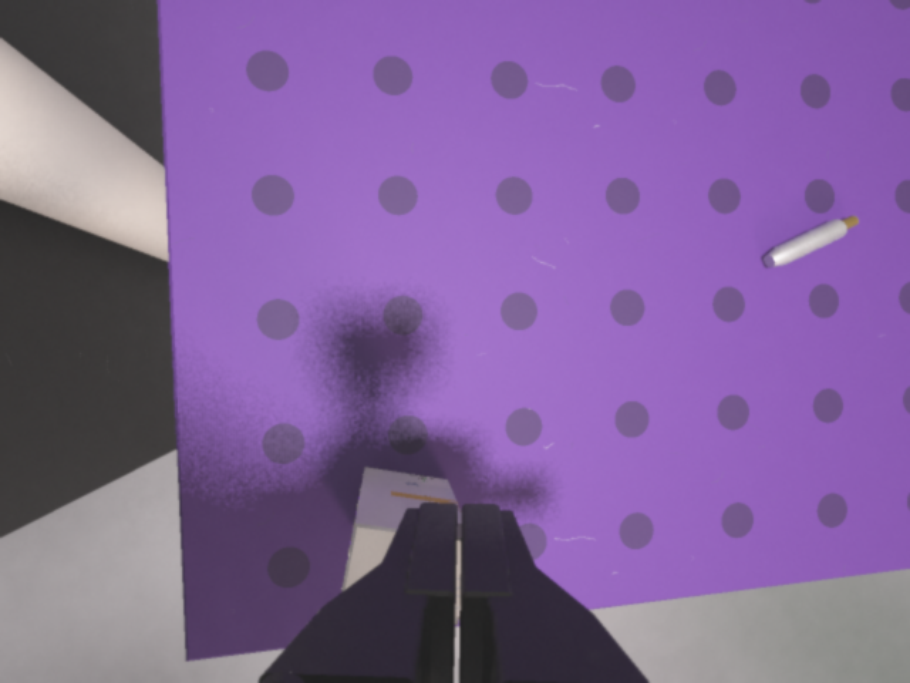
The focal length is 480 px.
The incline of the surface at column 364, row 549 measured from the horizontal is 0°.
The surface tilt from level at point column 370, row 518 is 89°.
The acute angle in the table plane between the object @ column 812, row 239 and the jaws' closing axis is 26°.
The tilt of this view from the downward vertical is 8°.
